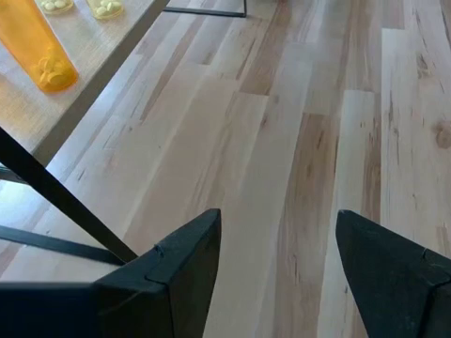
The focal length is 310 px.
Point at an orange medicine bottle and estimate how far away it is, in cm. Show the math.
Location: (13, 18)
Endpoints: (10, 51), (46, 21)
Size in pixels = √((46 - 10)² + (51 - 21)²) = 47 px
True size ≈ 2.4 cm
Depth = focal length · true size / size in pixels = 310 · 2.4 / 47 = 15.8 cm
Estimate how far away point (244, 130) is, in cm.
34.6
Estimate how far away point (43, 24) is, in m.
0.156
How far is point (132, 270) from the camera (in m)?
0.062
